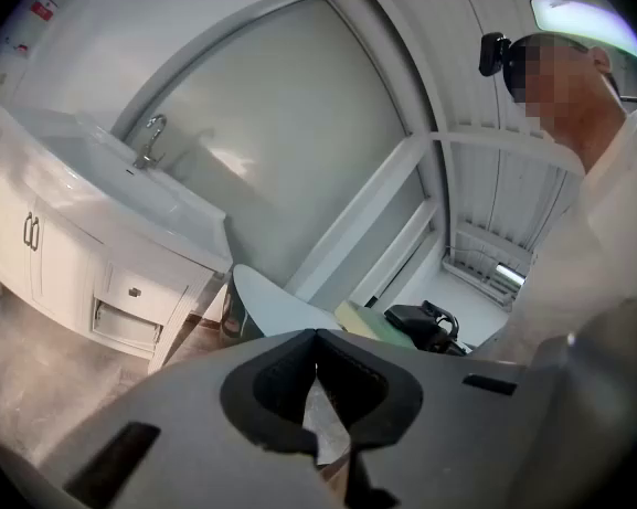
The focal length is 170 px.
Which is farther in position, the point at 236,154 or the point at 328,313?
the point at 328,313

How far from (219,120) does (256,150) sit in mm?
293

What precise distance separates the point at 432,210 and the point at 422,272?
1.29 meters

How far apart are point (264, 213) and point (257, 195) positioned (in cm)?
13.6

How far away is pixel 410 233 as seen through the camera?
217.8 cm

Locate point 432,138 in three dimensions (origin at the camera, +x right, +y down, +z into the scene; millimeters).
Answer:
(1267, -1270, 1400)

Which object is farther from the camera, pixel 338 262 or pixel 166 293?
pixel 338 262

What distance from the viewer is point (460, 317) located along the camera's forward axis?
10.106 feet

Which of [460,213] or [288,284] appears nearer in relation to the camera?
[288,284]

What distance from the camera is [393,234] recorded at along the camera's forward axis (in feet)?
7.14

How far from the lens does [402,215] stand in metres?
2.08

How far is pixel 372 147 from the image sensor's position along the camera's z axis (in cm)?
134.2

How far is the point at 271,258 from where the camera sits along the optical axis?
1339mm

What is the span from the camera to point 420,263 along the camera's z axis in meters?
2.71

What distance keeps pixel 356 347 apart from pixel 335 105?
1487 millimetres

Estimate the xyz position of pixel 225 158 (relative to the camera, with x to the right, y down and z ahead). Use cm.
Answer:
(-55.8, -57.8, 83.4)

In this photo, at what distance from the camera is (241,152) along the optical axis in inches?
34.08
